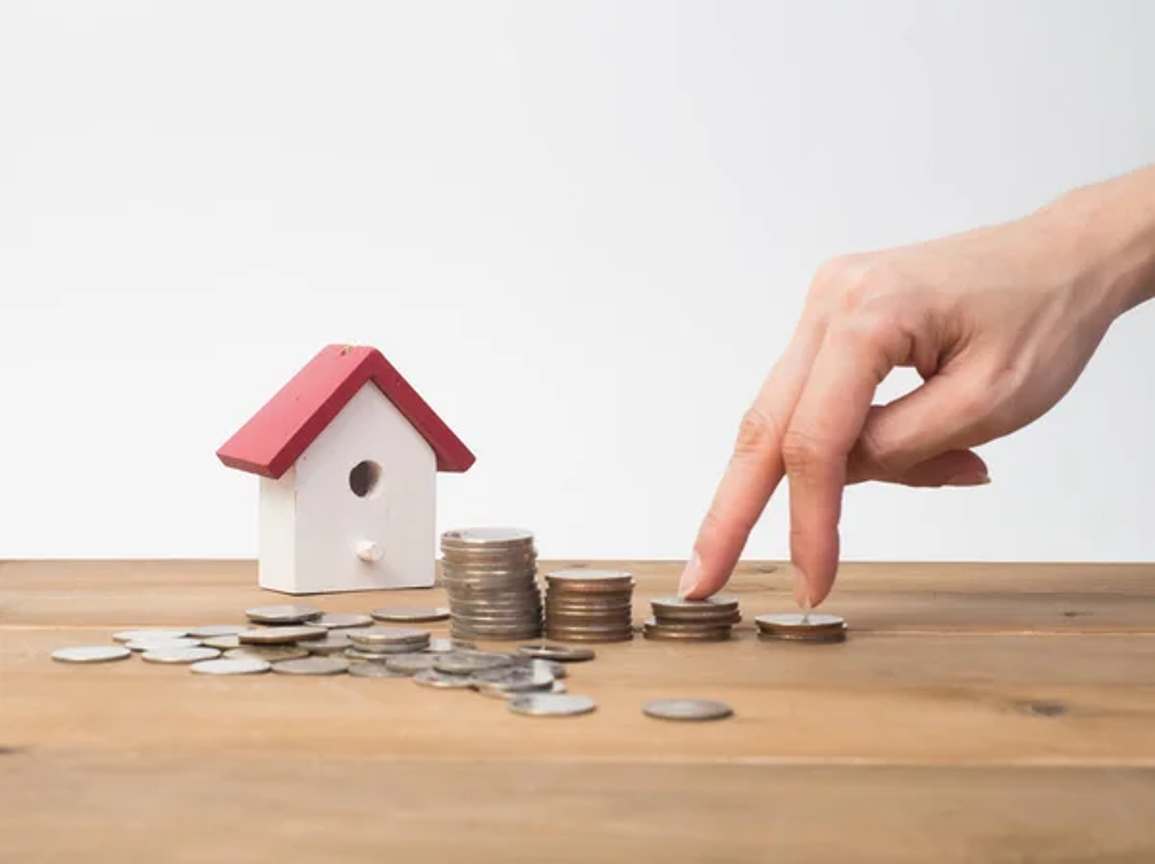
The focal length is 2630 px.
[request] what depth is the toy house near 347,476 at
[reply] Looks like 0.858 m.
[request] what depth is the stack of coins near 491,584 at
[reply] Looks like 0.728 m.
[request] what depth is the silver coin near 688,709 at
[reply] Looks like 0.606 m.
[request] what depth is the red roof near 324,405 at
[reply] Looks like 0.840 m.
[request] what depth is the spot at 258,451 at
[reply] Looks like 0.846 m.
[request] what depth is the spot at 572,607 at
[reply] Looks like 0.722 m.
